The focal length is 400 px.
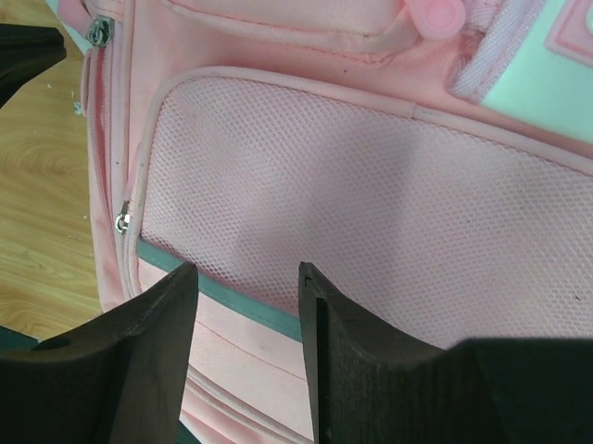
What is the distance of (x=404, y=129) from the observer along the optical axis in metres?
0.144

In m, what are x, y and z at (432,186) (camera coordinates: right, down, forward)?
(0.049, -0.013, 0.149)

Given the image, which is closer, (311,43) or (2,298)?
(311,43)

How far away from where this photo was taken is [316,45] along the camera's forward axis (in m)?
0.143

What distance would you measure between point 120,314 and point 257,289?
0.081 metres

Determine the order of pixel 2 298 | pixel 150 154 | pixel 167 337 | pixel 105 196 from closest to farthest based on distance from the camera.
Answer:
pixel 167 337, pixel 150 154, pixel 105 196, pixel 2 298

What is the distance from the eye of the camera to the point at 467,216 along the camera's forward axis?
0.150 metres

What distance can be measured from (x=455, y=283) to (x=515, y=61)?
0.078 metres

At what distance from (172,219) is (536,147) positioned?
141 mm

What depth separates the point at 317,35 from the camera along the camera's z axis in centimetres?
13.9

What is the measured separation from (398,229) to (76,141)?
256 millimetres

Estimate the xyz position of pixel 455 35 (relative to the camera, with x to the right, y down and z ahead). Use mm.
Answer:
(52, -62, 135)

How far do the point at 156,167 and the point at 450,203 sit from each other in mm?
120

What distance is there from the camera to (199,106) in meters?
0.156

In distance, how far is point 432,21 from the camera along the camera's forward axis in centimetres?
12.4

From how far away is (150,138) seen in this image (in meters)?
0.167

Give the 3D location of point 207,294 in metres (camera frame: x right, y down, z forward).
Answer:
(-0.039, 0.032, 0.172)

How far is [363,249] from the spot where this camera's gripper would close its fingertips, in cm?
4.5

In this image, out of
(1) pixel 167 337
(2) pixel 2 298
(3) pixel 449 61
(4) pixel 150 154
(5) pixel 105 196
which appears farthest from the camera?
(2) pixel 2 298

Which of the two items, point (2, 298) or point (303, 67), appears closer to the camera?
point (303, 67)

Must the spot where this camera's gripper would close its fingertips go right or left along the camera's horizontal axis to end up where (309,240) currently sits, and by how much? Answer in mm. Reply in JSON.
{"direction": "right", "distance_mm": 24}

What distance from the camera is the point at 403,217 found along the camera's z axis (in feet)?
0.501

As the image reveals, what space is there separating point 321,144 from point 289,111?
0.68 inches

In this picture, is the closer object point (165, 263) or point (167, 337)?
point (167, 337)

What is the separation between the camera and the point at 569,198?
0.460 ft

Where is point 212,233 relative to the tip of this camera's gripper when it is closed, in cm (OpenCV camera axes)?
(-1.8, -1.4, 2.1)

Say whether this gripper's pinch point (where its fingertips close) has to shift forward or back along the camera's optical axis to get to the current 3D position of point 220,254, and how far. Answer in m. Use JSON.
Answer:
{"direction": "forward", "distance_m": 0.021}
